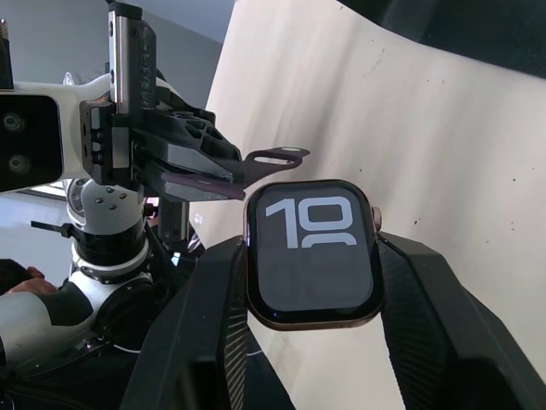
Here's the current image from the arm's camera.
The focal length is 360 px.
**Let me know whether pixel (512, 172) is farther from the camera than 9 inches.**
No

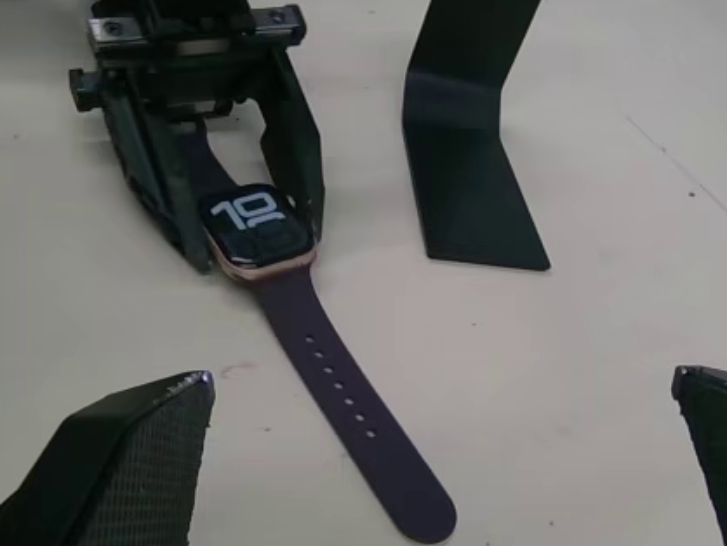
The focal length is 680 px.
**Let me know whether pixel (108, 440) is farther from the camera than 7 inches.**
No

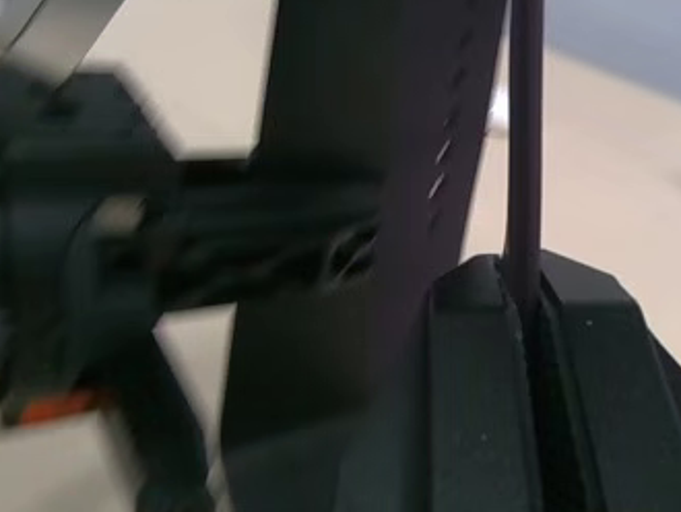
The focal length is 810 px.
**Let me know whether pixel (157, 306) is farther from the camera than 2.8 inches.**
Yes

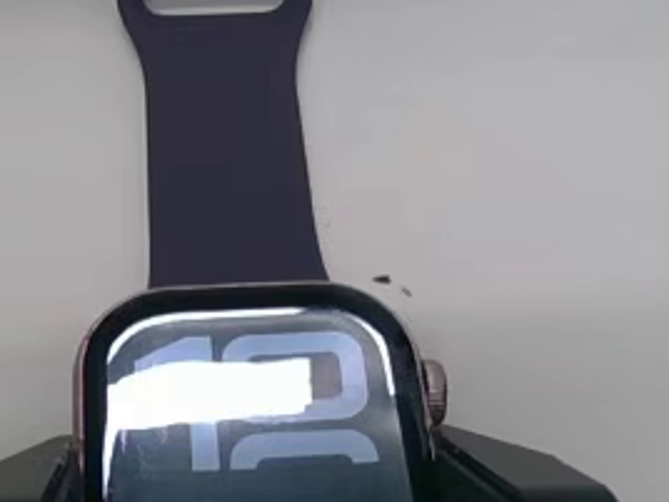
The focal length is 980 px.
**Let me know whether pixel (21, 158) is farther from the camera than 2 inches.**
Yes

